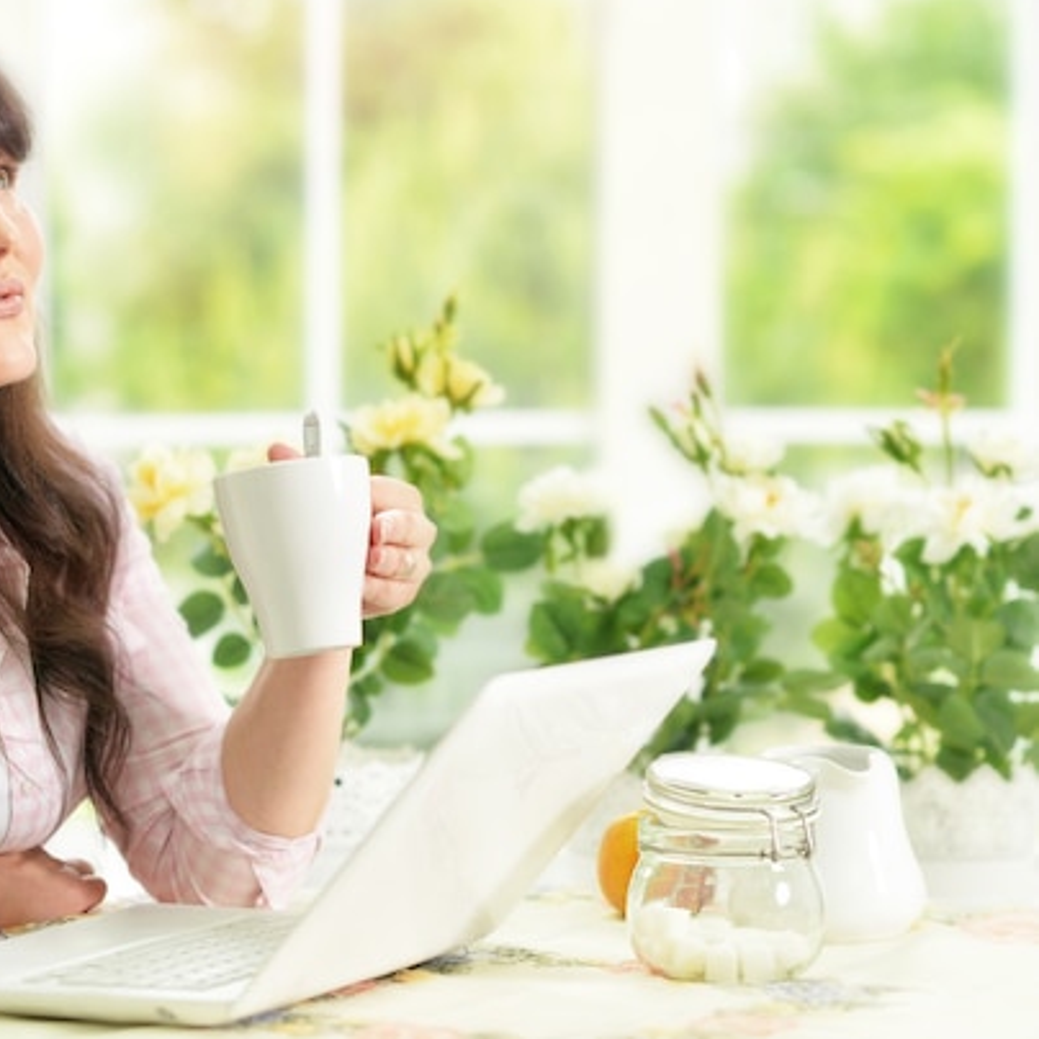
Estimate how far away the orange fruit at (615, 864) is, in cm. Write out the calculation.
Edges: (638, 812), (616, 914)
Physical size: about 6.0 cm
Size in pixels = sqrt((638 - 616)^2 + (914 - 812)^2) = 104 px
Focal length: about 3910 px
Depth = focal length * physical size / size in pixels = 3910 * 6.0 / 104 = 225.6 cm
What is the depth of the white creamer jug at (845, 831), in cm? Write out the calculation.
Edges: (824, 742), (888, 938)
Physical size: about 11.6 cm
Size in pixels = sqrt((888 - 824)^2 + (938 - 742)^2) = 206 px
Depth = focal length * physical size / size in pixels = 3910 * 11.6 / 206 = 220.2 cm
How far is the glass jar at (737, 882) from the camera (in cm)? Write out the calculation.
Edges: (723, 754), (723, 984)
Physical size: about 12.0 cm
Size in pixels = 984 - 754 = 230 px
Depth = focal length * physical size / size in pixels = 3910 * 12.0 / 230 = 204.0 cm
